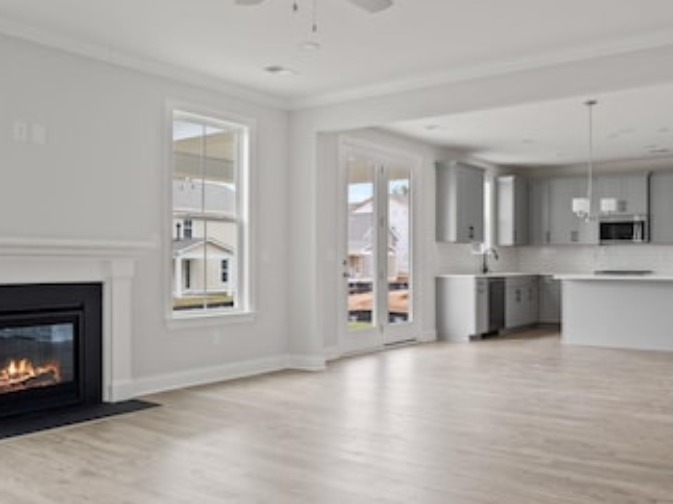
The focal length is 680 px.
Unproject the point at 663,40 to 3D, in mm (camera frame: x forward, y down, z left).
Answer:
(4567, -1474, -2288)

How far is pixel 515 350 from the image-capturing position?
26.4 feet

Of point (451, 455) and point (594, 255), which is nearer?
point (451, 455)

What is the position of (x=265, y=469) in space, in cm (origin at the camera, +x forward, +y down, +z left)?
(355, 113, 36)

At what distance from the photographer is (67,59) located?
513cm

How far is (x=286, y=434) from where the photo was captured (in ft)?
14.0

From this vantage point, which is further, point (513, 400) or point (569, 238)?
point (569, 238)

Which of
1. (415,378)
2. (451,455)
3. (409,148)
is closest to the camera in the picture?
(451,455)

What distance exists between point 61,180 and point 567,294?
20.2ft

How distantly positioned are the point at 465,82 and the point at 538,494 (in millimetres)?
3633

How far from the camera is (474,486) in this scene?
320 cm

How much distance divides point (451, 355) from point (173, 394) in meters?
3.40

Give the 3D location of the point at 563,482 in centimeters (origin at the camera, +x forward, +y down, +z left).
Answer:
(322, 112, -111)

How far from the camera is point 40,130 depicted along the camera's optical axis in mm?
4981

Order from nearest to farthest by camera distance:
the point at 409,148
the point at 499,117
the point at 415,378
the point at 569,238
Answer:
the point at 415,378, the point at 499,117, the point at 409,148, the point at 569,238

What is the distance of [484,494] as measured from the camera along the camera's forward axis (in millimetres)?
3078

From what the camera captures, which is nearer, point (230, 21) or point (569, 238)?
point (230, 21)

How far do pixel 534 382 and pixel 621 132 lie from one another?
3706 mm

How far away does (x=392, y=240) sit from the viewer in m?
8.72

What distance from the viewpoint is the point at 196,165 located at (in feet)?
20.3

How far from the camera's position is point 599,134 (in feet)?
26.6

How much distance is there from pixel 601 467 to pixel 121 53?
176 inches

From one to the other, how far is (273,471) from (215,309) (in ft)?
9.82
